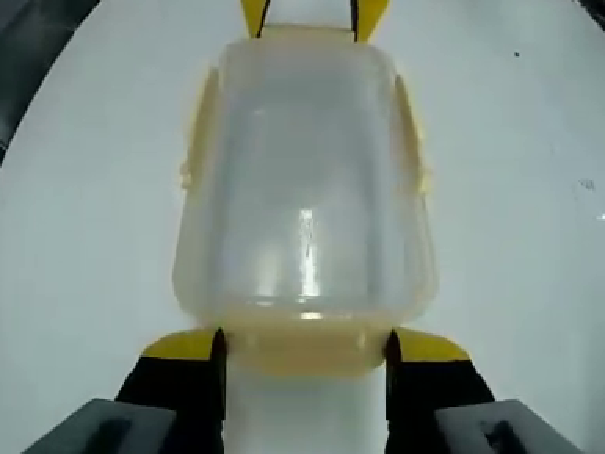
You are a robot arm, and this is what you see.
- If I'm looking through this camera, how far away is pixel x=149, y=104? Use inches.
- 10 inches, roughly.
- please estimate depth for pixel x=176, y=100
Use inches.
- Maybe 10 inches.
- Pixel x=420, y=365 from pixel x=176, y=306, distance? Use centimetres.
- Straight line: 15 centimetres.
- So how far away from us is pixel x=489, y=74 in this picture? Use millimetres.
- 319 millimetres.
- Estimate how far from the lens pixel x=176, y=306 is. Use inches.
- It's about 8 inches away.
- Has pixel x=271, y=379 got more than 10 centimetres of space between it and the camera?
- yes
